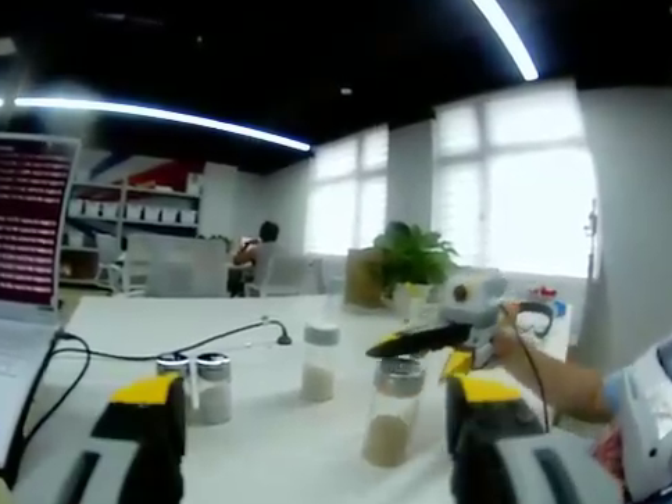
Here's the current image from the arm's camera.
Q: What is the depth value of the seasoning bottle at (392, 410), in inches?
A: About 10.2 inches
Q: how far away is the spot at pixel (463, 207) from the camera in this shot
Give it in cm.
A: About 262.9 centimetres
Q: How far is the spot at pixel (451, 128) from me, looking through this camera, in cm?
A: About 272.6 centimetres
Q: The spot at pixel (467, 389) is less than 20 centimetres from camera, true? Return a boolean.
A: True
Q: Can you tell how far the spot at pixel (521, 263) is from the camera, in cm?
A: About 214.2 centimetres
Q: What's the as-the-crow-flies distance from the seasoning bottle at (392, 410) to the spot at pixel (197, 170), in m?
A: About 5.445 metres
